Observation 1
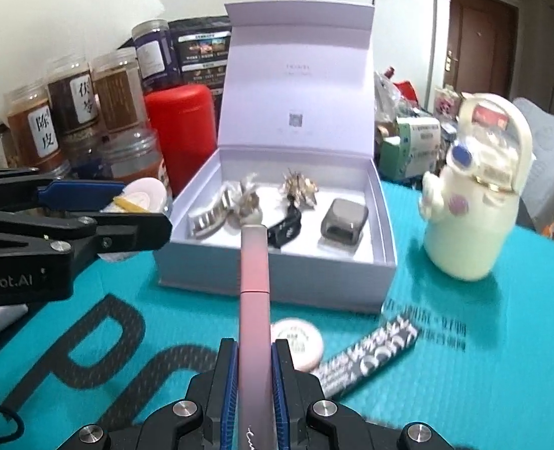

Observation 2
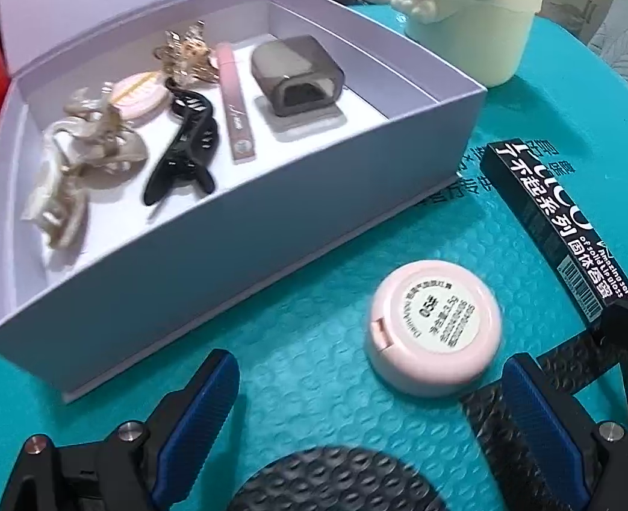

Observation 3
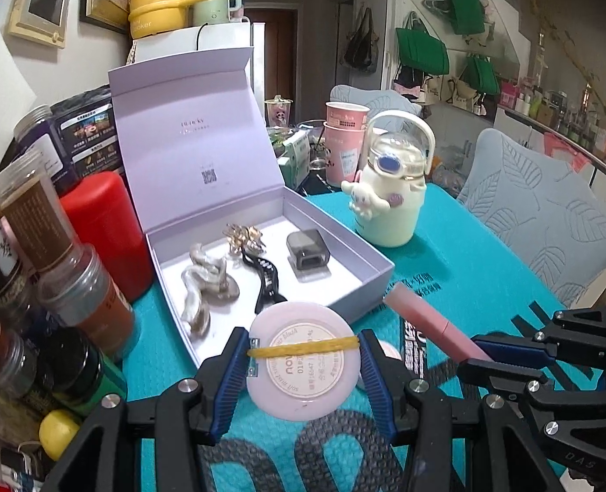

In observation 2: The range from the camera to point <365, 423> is 4.7 in.
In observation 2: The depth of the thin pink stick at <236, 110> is 7.7 in.
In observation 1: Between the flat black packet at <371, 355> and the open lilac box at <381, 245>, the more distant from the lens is the open lilac box.
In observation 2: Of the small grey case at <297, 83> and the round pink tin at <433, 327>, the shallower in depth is the round pink tin.
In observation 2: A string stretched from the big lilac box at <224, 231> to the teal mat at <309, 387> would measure 2.5 in.
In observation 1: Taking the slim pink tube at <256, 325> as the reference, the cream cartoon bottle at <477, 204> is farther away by 5.1 in.
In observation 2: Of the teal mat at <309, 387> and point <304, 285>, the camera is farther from point <304, 285>.
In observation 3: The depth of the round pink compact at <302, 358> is 4.1 in.
